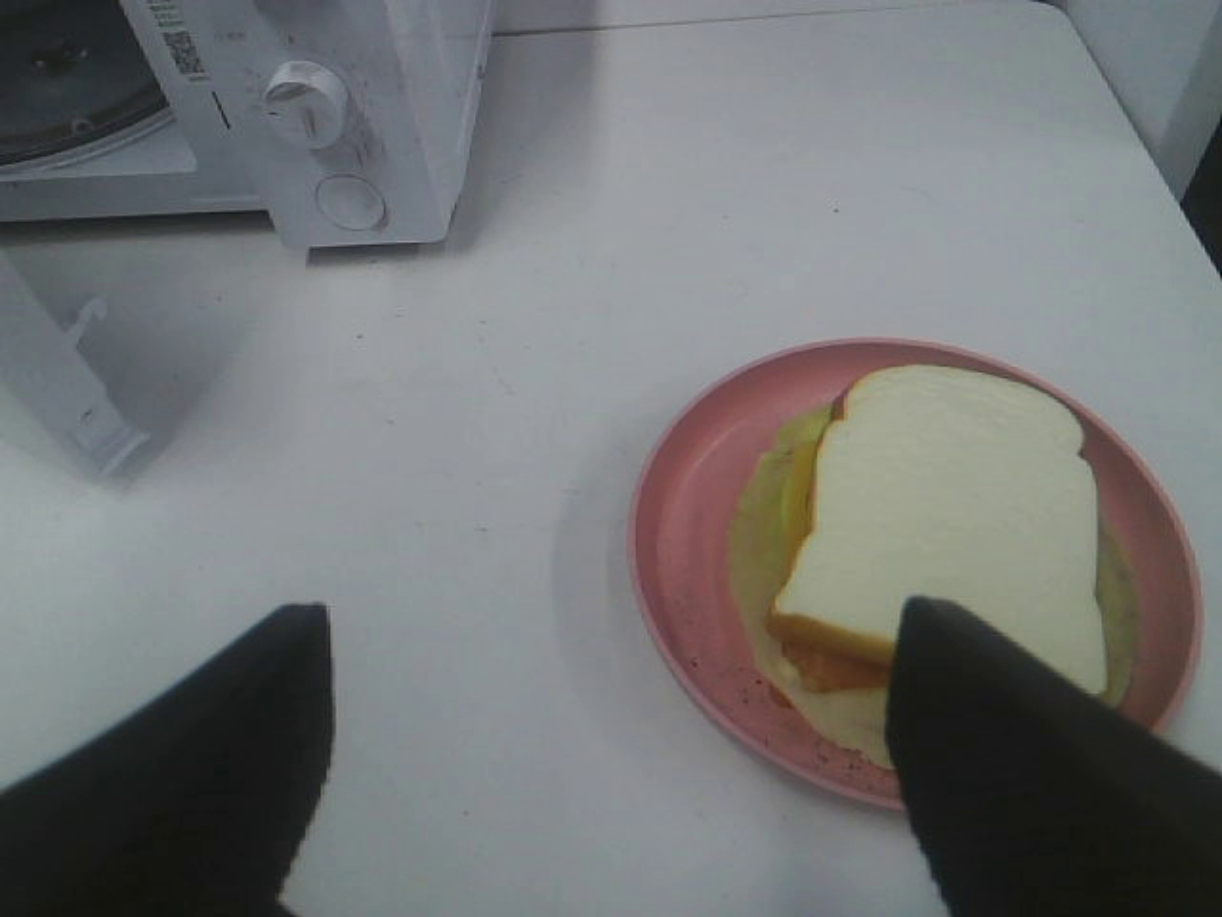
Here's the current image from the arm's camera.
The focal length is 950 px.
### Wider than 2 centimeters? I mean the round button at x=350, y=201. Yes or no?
yes

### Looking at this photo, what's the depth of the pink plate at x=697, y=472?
41.9 centimeters

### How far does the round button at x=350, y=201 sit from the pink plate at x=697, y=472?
23.8 centimeters

